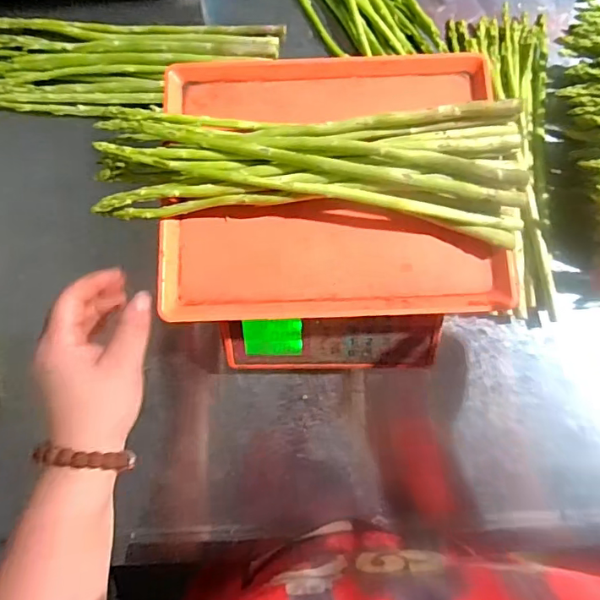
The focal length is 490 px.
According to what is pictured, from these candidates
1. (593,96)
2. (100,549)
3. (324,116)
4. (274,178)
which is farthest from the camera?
(593,96)

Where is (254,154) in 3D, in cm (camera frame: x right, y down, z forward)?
(-3.7, -12.2, 38.9)

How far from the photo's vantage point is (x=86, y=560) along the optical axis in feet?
1.105

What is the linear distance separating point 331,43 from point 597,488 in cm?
55.1

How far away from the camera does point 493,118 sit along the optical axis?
39.7 centimetres

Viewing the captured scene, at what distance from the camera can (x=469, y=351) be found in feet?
1.749

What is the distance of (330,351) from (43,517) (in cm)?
26.4

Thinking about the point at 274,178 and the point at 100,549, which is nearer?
the point at 100,549

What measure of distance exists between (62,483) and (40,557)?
0.040 meters

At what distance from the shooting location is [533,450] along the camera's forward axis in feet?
1.722

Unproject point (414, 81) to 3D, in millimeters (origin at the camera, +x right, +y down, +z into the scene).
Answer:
(106, -206, 433)

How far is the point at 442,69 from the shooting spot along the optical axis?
432 mm

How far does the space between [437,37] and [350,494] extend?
50.3 centimetres

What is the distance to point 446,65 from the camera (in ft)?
1.417

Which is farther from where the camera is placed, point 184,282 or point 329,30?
point 329,30

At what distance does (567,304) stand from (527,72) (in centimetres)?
26.9

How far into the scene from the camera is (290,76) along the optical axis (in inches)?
17.45

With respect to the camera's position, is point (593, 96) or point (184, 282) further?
point (593, 96)

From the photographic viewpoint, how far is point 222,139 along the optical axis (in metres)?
0.395

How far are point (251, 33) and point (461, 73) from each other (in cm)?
26.1

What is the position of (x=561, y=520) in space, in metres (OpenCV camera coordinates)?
(0.255, 0.208, 0.518)

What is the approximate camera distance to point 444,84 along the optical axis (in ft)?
1.419

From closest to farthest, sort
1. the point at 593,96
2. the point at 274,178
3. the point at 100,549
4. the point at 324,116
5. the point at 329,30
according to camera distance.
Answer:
the point at 100,549, the point at 274,178, the point at 324,116, the point at 593,96, the point at 329,30
